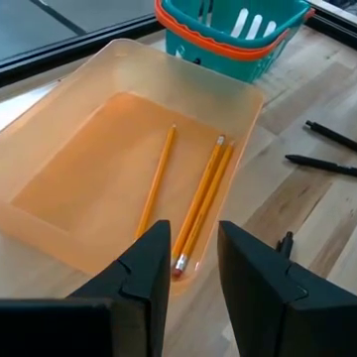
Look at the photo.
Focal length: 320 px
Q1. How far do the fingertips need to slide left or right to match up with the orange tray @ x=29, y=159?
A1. Left: 6 inches

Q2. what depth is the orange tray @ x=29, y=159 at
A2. 12 inches

